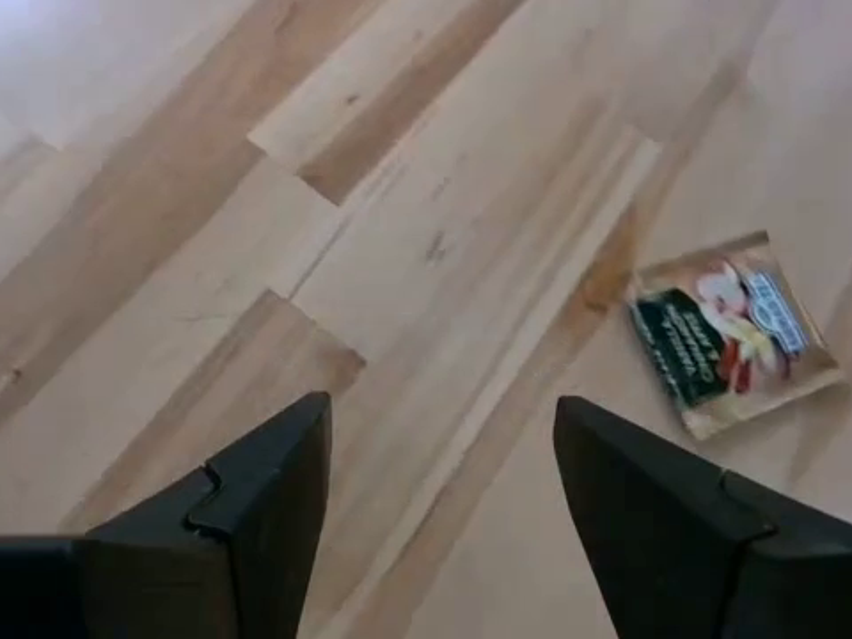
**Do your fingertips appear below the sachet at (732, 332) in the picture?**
yes

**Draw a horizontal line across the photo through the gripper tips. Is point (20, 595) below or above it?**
below

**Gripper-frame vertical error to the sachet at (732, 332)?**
down by 2.2 centimetres

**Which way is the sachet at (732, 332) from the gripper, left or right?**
right

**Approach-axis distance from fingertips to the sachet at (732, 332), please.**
10.8 centimetres

